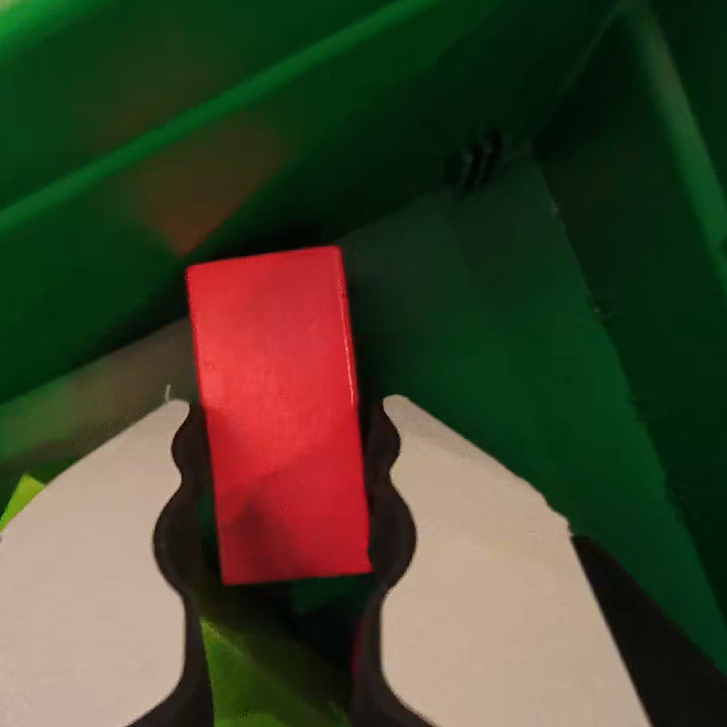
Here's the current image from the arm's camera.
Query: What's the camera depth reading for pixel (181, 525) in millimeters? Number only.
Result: 98
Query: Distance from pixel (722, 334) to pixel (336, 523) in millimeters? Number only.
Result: 71
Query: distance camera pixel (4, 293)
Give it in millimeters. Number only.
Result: 109
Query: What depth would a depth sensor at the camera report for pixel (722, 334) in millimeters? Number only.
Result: 121
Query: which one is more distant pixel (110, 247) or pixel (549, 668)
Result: pixel (110, 247)
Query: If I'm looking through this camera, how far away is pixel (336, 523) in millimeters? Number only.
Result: 128
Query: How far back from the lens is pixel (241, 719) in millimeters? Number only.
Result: 130
